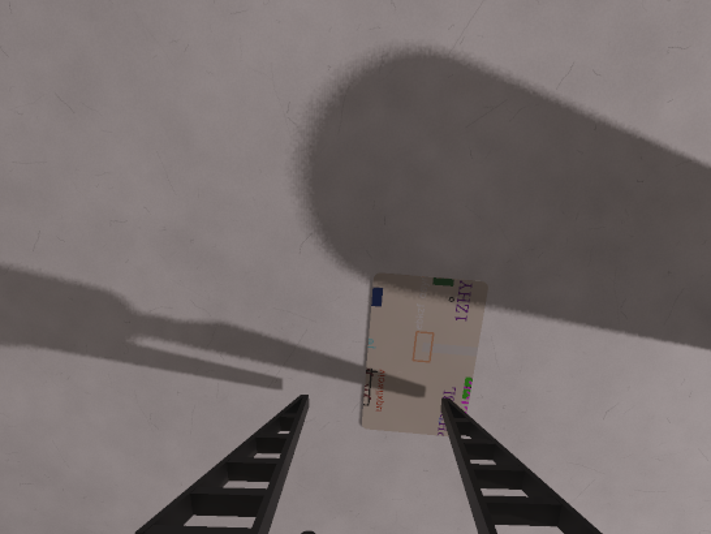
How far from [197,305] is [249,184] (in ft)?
0.216

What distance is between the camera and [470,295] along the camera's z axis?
5.46 inches

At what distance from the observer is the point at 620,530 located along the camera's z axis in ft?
0.530

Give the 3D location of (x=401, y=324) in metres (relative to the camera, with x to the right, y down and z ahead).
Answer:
(0.023, 0.028, 0.145)

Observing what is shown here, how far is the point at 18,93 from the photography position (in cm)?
13.8

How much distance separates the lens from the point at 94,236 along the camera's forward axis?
5.89 inches

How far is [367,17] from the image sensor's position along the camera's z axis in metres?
0.119

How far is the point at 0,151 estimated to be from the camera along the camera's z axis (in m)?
0.144

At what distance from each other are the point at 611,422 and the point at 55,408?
11.73 inches

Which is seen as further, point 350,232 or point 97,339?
point 97,339

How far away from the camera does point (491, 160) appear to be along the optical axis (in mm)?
126

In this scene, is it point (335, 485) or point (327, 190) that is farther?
point (335, 485)

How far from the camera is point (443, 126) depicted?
0.125 meters

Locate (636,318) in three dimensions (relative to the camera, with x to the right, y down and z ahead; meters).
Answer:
(0.133, 0.024, 0.135)

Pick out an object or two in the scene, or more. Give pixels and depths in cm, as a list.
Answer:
- card (421,351): 14.7 cm

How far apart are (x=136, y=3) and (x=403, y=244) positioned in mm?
146

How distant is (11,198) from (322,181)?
14.6 centimetres
